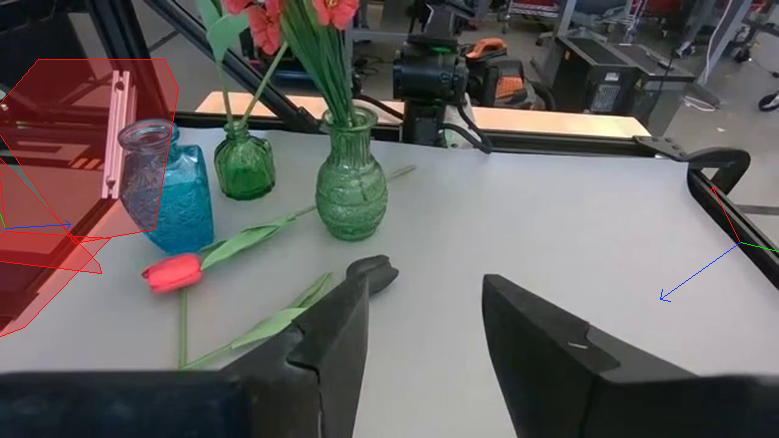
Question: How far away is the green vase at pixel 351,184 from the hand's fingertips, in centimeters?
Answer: 28.4 centimeters

